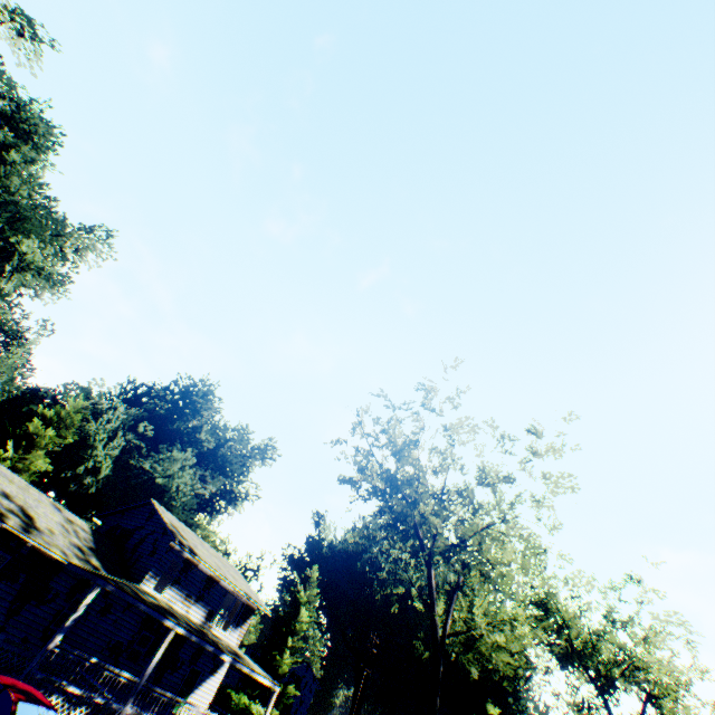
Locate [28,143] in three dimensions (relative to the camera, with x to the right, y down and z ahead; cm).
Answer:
(-3256, -2117, 3538)

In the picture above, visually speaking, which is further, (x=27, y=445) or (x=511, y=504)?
(x=27, y=445)

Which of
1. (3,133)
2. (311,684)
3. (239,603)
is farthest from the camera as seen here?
(311,684)

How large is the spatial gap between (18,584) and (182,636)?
1081 cm

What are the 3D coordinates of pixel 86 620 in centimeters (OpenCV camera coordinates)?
(-1482, 1440, 1956)

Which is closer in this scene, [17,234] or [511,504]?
[511,504]

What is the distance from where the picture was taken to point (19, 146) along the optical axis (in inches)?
1326

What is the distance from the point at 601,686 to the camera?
3472cm

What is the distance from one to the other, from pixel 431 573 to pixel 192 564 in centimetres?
1628

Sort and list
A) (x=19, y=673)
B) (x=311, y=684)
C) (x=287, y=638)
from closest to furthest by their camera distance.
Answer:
(x=19, y=673)
(x=287, y=638)
(x=311, y=684)

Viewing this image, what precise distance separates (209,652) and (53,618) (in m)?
11.2

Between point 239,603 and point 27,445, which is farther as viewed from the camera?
point 27,445

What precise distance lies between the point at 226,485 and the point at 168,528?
2110 cm

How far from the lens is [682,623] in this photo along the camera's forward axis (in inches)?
1275

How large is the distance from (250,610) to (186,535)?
8242 mm

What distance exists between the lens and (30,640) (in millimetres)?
17656

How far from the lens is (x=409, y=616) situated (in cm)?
6050

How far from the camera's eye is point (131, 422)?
1577 inches

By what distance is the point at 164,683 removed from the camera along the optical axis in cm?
2244

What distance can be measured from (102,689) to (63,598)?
493cm

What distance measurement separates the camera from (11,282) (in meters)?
33.6

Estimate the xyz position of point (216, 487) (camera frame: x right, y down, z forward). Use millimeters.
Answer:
(-16467, 15165, 41656)

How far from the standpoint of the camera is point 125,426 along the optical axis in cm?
4156
